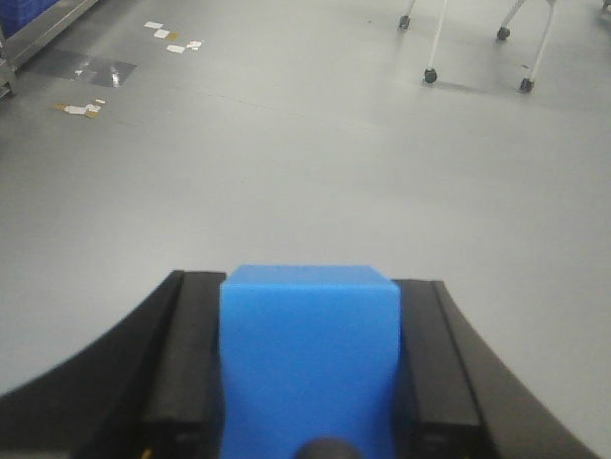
<question>As seen in the photo, which lies farther from the camera: the blue block at (311, 363) or the spot at (315, 165)?</question>
<answer>The spot at (315, 165)</answer>
<question>How far from the camera would you say the spot at (595, 336) is in m?</question>
<answer>1.30 m</answer>
<question>Give me the depth of the spot at (95, 82). Use m.</question>
<answer>1.77 m</answer>
